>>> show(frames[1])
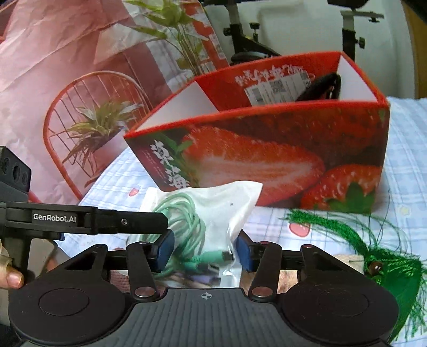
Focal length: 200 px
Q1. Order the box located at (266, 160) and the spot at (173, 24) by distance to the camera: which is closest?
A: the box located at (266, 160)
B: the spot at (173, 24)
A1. A

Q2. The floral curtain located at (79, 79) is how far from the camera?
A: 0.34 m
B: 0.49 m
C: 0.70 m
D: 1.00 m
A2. B

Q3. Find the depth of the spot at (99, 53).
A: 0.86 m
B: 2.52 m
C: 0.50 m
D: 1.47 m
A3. C

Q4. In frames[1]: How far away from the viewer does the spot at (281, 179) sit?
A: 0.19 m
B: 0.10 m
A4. A

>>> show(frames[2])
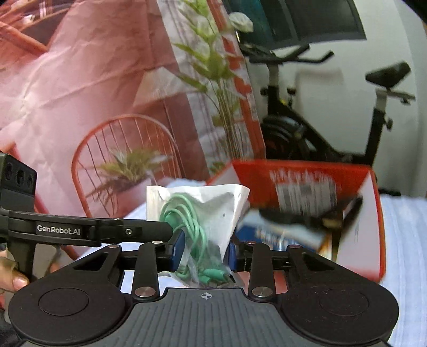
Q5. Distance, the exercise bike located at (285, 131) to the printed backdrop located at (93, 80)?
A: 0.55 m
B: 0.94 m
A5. B

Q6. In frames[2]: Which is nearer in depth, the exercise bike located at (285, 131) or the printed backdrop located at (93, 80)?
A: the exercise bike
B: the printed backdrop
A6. B

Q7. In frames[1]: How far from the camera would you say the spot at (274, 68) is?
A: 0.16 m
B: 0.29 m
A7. B

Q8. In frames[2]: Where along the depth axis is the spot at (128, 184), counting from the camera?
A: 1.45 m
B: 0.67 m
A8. B

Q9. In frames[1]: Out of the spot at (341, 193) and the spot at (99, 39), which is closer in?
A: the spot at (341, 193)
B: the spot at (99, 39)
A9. A

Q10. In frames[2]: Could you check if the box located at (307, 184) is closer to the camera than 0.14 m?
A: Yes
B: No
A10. B

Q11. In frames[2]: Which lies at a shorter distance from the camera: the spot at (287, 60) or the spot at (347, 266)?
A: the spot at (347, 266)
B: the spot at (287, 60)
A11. A

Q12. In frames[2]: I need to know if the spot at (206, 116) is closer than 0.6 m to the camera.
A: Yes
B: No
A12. B

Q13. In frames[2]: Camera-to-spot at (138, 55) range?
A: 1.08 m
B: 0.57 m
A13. B

